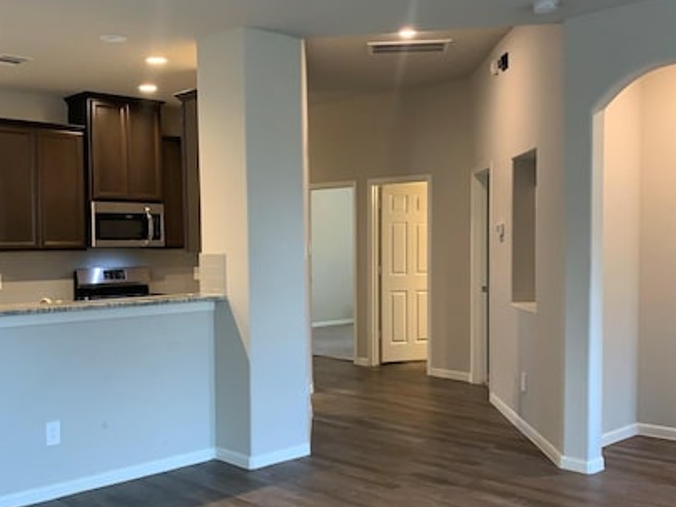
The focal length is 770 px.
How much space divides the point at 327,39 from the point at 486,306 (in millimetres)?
3059

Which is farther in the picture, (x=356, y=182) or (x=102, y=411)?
(x=356, y=182)

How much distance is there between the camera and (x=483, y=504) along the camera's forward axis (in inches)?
155

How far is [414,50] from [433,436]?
2.84m

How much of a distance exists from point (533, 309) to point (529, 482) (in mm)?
1335

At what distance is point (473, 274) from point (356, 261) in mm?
1381

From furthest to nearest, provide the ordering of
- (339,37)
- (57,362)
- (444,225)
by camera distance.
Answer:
(444,225)
(339,37)
(57,362)

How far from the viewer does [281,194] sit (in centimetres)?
466

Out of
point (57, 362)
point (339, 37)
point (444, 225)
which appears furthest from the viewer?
point (444, 225)

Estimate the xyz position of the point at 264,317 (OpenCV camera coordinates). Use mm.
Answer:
(-441, 385, 4593)

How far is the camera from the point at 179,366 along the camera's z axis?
456 cm

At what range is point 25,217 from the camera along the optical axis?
19.4ft

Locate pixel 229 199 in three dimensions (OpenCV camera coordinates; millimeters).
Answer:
(-648, -322, 4572)

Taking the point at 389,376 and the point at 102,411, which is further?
the point at 389,376

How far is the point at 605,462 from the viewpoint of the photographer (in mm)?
4684

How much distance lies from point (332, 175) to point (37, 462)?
16.6 feet

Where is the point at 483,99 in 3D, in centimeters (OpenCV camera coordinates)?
(120, -129, 658)

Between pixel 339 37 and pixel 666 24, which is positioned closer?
pixel 666 24

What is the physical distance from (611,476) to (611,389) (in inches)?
34.6

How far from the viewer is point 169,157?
6829 mm

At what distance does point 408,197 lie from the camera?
27.8 ft

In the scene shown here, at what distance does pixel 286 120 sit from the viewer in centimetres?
469

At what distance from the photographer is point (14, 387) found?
12.6 feet
